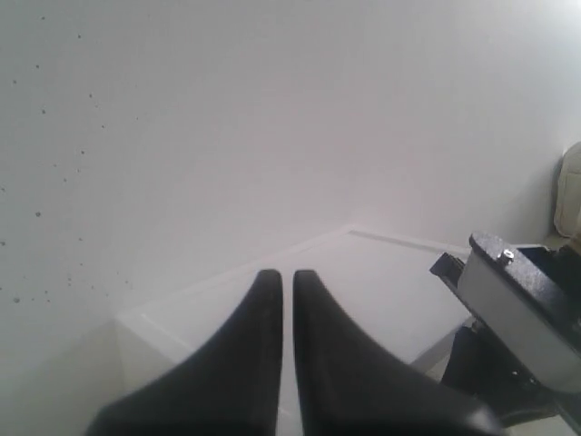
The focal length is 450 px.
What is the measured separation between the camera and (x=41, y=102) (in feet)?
1.099

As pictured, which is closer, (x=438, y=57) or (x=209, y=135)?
(x=209, y=135)

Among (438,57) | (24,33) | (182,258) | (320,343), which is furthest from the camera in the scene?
(438,57)

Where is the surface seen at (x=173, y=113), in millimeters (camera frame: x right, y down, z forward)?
(-104, -76, 408)

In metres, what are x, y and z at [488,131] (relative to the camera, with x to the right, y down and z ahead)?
(0.378, -0.126, 0.850)

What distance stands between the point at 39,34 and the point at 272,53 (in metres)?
0.224

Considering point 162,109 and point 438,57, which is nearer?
point 162,109

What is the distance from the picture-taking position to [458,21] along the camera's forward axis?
2.364 feet

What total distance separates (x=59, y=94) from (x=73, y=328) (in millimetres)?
191

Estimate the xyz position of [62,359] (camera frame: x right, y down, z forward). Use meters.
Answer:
(-0.187, 0.133, 0.373)

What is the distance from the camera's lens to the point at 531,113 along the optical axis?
3.212 ft

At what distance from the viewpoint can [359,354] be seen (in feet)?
0.233

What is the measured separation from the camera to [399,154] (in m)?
0.666

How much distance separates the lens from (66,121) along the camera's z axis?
1.143 feet

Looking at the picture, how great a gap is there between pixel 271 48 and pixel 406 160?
0.993 feet

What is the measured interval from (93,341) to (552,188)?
113.6 centimetres

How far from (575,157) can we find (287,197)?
0.967 metres

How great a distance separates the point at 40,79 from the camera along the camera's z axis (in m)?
0.333

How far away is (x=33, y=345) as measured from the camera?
356 mm

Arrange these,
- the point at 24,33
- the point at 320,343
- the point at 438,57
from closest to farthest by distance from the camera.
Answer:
the point at 320,343 < the point at 24,33 < the point at 438,57

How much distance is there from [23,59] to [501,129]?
831 mm

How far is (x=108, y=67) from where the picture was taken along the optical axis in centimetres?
36.4
